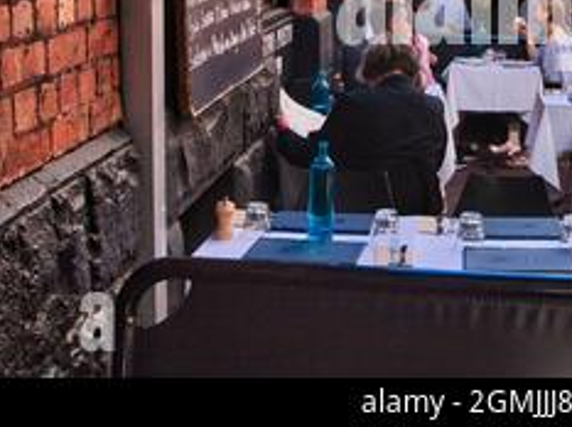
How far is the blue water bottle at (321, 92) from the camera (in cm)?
795.3
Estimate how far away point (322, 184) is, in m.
4.922
